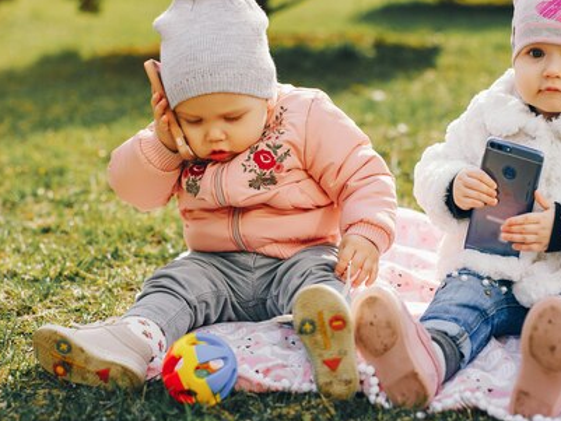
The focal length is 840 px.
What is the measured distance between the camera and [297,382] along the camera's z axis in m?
2.35

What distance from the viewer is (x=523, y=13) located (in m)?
2.48

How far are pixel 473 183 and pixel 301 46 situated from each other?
6.62 meters

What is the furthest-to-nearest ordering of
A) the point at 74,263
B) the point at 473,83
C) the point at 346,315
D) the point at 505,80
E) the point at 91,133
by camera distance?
the point at 473,83 → the point at 91,133 → the point at 74,263 → the point at 505,80 → the point at 346,315

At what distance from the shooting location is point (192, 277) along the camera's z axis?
8.91 ft

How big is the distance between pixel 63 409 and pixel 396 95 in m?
4.54

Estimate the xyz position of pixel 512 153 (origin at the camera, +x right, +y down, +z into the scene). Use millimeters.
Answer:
(680, -168, 2431)

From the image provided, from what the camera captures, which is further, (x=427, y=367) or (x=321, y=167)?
(x=321, y=167)

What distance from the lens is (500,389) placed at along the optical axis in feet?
7.48

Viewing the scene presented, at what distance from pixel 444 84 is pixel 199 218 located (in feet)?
14.1

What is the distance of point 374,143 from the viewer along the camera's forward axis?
495 cm

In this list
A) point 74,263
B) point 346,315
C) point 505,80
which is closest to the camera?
point 346,315

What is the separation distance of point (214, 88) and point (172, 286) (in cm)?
63

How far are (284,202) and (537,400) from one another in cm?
106

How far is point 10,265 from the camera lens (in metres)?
3.46

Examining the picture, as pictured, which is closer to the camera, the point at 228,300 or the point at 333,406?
the point at 333,406

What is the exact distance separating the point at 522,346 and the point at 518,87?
886 mm

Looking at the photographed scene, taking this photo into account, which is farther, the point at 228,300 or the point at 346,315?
the point at 228,300

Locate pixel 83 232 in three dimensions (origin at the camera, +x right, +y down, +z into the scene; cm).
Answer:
(-89, 10, 381)

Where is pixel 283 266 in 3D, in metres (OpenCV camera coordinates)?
(0.01, 0.18, 2.75)

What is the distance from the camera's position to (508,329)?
8.51 ft

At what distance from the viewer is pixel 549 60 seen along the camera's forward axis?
8.04ft

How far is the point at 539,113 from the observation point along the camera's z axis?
2.57m
